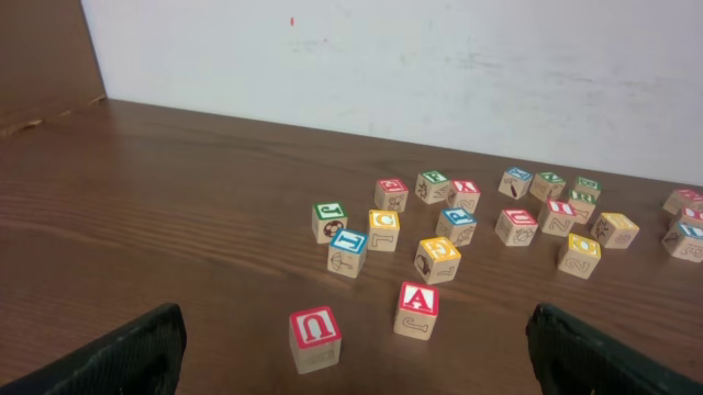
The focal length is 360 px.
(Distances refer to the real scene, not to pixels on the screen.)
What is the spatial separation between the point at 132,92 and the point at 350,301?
0.60 meters

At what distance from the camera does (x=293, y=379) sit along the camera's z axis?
0.814 ft

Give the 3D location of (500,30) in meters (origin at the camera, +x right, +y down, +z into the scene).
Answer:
(0.211, -0.242, 0.510)

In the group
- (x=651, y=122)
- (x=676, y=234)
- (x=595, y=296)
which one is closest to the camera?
(x=595, y=296)

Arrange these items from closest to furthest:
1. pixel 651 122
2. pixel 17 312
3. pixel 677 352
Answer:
pixel 17 312 → pixel 677 352 → pixel 651 122

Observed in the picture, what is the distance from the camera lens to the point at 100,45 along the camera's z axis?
61.1 centimetres

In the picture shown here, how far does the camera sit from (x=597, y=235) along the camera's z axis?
422mm

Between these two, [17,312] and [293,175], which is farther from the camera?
[293,175]

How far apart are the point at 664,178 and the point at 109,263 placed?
79.1 centimetres

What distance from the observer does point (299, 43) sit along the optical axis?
561mm

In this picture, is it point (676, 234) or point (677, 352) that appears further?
point (676, 234)

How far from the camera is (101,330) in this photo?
263 millimetres

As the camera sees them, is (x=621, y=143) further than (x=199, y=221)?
Yes

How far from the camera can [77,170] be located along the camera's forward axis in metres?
0.44

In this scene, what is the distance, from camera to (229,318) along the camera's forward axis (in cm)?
28.3

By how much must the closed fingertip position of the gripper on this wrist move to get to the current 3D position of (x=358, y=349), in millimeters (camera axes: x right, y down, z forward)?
(5, 82, 177)

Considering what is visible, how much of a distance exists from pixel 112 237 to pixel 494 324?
36.7 centimetres

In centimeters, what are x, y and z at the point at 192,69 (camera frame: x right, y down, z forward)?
(-27.7, -22.1, 60.9)

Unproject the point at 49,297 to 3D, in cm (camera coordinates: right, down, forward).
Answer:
(-24.3, 8.0, 28.3)

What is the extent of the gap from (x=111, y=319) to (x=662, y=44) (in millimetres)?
722

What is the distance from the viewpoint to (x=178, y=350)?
0.10 m

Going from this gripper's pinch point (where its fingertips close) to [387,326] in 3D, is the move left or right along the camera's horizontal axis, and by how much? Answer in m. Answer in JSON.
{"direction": "right", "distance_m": 0.028}

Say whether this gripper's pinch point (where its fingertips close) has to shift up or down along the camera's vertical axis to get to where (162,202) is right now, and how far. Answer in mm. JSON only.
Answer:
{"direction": "up", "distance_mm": 29}

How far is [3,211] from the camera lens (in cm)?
36.4

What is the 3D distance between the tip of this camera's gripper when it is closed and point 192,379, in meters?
0.20

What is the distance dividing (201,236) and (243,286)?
0.278 ft

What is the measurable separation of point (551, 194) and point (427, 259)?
0.26 metres
